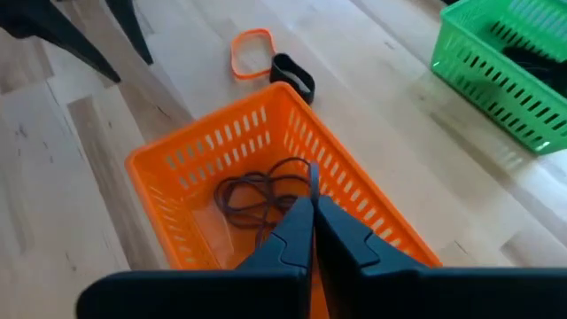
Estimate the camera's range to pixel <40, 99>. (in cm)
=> Approximately 25.0 centimeters
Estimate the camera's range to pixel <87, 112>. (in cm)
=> Approximately 24.6 centimeters
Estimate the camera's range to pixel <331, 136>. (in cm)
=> Approximately 17.6 centimeters
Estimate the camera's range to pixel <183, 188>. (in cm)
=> Approximately 20.5 centimeters
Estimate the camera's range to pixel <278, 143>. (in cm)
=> Approximately 22.9 centimeters
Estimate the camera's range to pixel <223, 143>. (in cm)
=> Approximately 20.0 centimeters
